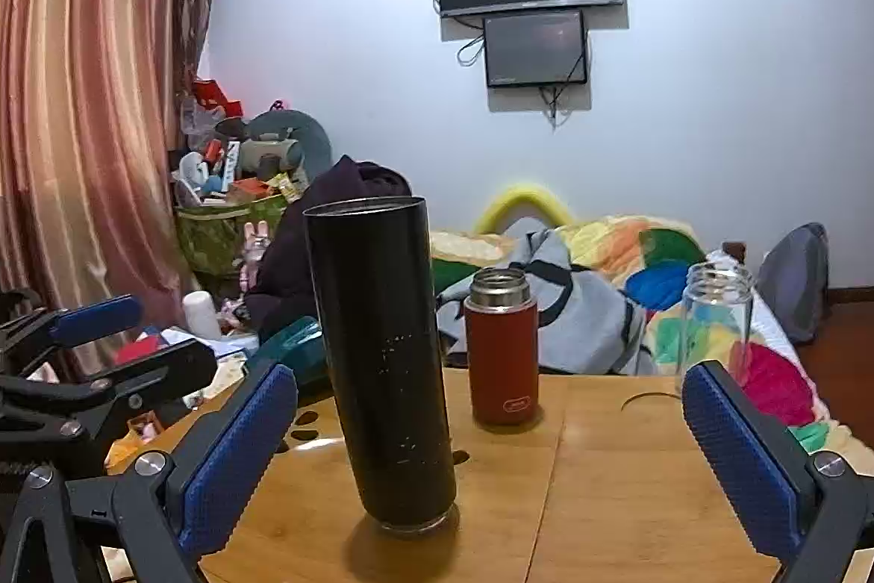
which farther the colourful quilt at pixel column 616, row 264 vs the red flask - The colourful quilt.
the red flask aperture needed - 6 cm.
